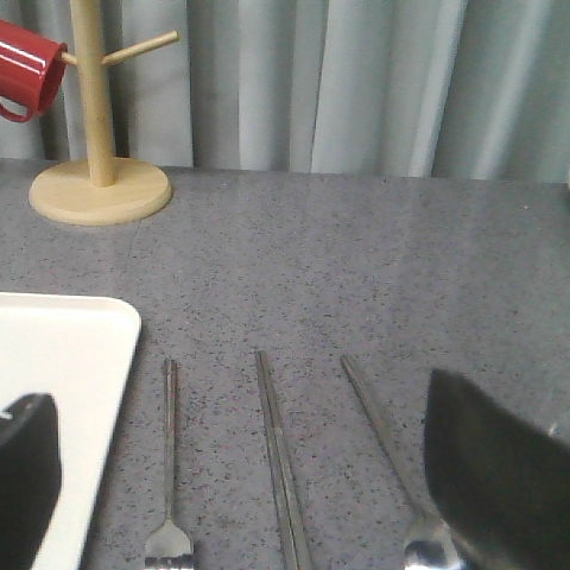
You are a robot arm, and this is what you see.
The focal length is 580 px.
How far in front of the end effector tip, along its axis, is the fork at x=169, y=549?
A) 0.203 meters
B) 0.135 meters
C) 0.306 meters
B
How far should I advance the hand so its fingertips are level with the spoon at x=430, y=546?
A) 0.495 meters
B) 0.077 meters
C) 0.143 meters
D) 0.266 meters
C
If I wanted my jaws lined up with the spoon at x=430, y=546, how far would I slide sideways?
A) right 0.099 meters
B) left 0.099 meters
A
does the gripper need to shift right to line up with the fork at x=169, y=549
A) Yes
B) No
B
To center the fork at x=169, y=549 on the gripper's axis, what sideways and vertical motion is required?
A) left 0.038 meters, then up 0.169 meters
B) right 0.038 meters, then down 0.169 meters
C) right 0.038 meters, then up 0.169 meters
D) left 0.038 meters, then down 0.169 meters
D
